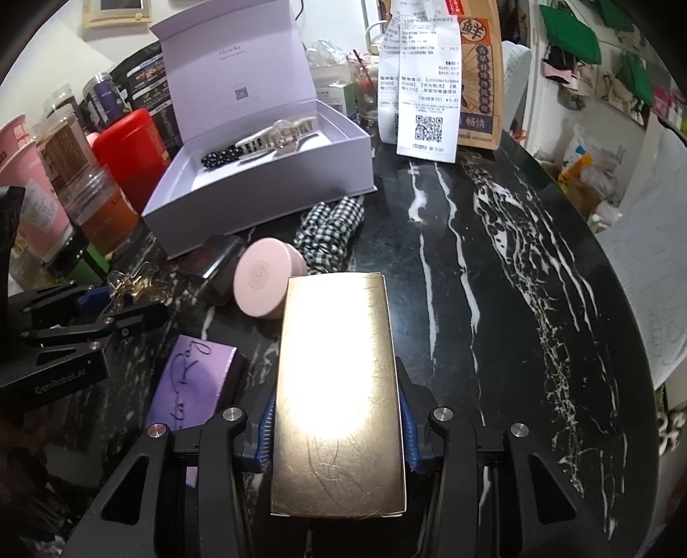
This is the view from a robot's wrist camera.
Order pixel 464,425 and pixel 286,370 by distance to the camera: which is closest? pixel 464,425
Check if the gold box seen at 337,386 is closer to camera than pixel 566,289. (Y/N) Y
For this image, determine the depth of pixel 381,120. 28.1 centimetres
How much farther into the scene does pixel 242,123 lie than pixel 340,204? 12.3 centimetres
